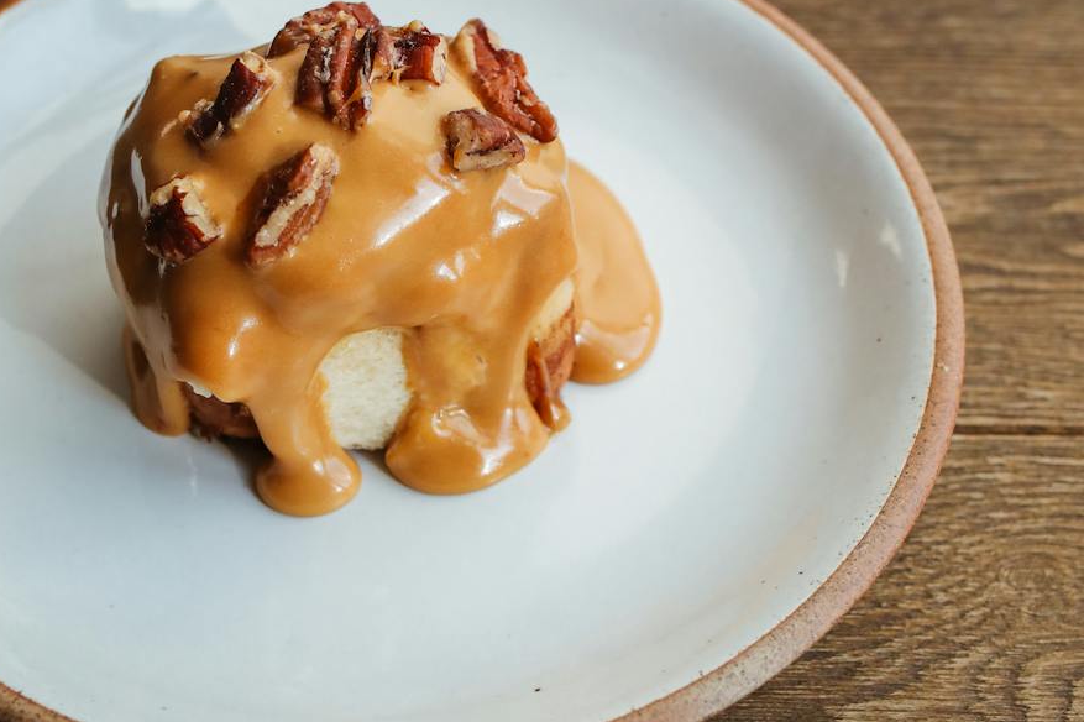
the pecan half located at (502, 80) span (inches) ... 1.0
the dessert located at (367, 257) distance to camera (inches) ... 17.0
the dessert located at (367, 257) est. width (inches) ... 3.9
